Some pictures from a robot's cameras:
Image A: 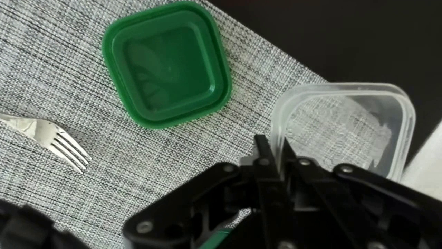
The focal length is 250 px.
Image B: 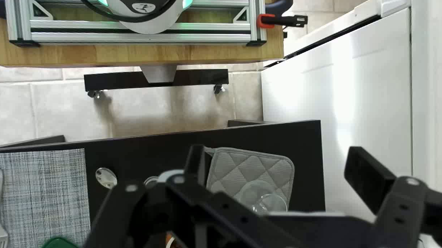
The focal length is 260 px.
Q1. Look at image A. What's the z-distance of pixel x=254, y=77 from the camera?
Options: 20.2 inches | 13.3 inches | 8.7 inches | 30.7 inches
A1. 8.7 inches

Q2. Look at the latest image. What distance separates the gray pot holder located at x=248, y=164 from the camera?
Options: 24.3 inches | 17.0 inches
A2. 24.3 inches

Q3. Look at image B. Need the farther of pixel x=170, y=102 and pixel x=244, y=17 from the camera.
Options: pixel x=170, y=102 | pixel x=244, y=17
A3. pixel x=170, y=102

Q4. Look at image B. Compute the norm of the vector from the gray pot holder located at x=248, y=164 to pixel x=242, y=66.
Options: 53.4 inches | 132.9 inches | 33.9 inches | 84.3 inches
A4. 33.9 inches

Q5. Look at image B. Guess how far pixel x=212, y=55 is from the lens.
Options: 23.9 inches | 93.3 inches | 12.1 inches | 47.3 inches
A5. 23.9 inches

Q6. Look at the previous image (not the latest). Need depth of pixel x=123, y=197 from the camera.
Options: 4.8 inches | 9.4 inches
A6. 9.4 inches

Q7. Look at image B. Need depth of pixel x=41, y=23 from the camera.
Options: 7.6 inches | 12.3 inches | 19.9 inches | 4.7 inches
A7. 19.9 inches

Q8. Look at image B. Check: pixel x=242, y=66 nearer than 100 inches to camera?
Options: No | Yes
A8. Yes

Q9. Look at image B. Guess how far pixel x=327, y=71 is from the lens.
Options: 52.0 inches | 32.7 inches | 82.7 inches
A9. 32.7 inches

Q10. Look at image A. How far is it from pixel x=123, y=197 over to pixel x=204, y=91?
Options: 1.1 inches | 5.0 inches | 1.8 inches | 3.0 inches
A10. 5.0 inches

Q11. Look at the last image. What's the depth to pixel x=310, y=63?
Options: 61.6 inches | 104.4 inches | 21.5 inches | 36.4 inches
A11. 36.4 inches

